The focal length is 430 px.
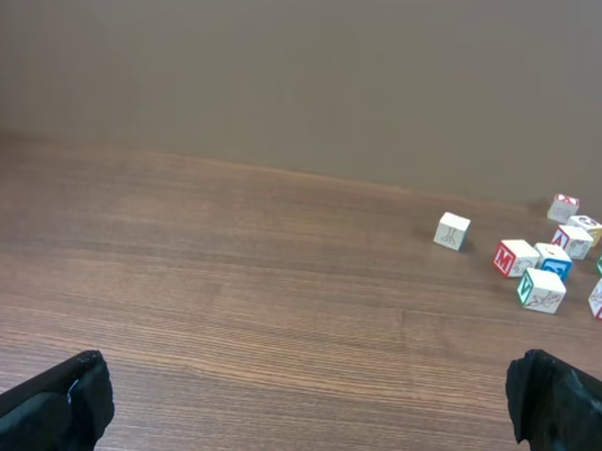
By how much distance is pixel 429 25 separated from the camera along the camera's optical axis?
0.517m

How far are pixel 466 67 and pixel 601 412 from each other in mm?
550

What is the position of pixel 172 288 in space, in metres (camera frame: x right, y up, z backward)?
(-0.111, -0.054, -0.371)

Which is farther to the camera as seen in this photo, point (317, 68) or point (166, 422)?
point (317, 68)

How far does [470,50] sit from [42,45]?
1.838 ft

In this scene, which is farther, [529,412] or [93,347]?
[93,347]

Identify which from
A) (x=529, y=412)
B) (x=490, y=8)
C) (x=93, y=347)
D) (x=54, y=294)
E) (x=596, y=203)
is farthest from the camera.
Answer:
(x=596, y=203)

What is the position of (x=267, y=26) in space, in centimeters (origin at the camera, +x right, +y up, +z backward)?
(-4.2, 25.1, -53.5)

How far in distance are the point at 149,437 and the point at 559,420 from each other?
240mm

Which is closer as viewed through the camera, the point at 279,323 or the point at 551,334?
the point at 279,323

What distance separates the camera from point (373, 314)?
1.213ft

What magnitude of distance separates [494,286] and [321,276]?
17.9cm

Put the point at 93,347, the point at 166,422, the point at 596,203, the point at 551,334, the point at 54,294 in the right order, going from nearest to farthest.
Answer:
the point at 166,422, the point at 93,347, the point at 54,294, the point at 551,334, the point at 596,203

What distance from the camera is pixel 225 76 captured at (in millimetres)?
570

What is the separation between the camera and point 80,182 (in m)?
0.517

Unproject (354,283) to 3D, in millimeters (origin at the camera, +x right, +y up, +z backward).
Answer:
(51, -55, -406)

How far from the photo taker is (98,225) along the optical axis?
1.446 ft

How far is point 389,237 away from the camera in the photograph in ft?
1.599

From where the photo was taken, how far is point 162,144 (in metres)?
0.626

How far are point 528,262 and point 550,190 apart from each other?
0.779 ft

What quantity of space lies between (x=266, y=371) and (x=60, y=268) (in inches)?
8.22

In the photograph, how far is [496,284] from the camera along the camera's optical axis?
43.1 cm

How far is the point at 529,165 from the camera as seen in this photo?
1.952 ft
